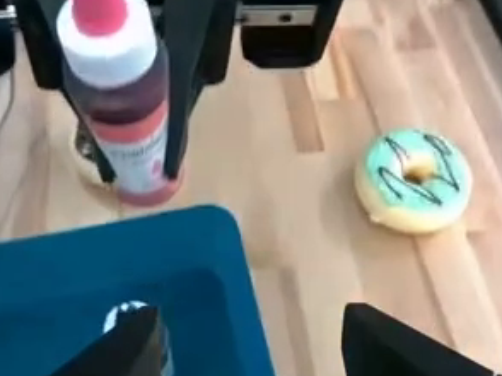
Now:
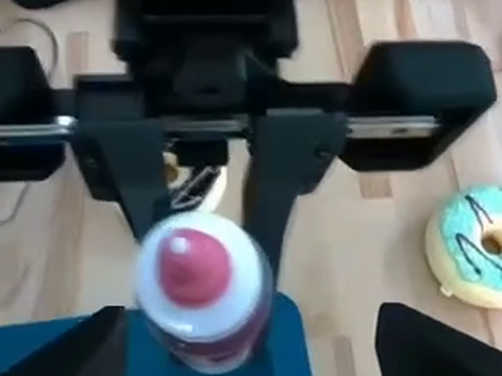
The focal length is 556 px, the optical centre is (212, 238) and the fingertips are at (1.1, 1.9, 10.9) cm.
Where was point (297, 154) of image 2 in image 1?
[195, 21]
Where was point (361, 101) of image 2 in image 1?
out of view
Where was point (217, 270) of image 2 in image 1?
[115, 1]
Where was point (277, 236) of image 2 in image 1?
[181, 100]
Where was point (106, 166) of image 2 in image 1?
[47, 29]
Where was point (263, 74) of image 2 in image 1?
out of view
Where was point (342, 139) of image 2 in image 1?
[235, 20]
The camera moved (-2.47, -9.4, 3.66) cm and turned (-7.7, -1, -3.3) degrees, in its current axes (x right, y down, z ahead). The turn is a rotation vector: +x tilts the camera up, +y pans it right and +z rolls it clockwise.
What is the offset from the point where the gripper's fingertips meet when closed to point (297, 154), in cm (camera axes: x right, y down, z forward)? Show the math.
In image 1: (195, 21)
Lens distortion: small
Corrected for the turn = (195, 21) rotated by (7.7, 1, 3.3) degrees = (220, -71)
Shift in y = -71 - 154 = -225 px
Pixels from centre = -71 - 238 = -309 px
Depth = (focal length * move down - pixels from centre * move ahead) / shift = (556 * (-9.4) - (-309) * 3.66) / (-225) = (-5226.4 - (-1130.94)) / (-225) = -4095.46 / (-225) = 18.2 cm
Right of the camera = (x - centre x) * depth / focal length = (297 - 212) * 18.2 / 556 = 2.8 cm
Down from the camera = (y - centre y) * depth / focal length = (154 - 238) * 18.2 / 556 = -2.7 cm
Offset = (right, down, depth) - fingertips = (2.8, -2.7, 18.2) - (1.1, 1.9, 10.9) = (1.7, -4.6, 7.3) cm
Between the fingers? no
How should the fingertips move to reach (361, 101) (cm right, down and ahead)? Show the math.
In image 1: out of view, so can't triangulate
Estimated depth: about 19.2 cm
Right of the camera = (x - centre x) * depth / focal length = (361 - 212) * 19.2 / 556 = 5.1 cm
Down from the camera = (y - centre y) * depth / focal length = (101 - 238) * 19.2 / 556 = -4.7 cm
Offset = (right, down, depth) - fingertips = (5.1, -4.7, 19.2) - (1.1, 1.9, 10.9) = (4.0, -6.6, 8.3) cm
Between the fingers? no
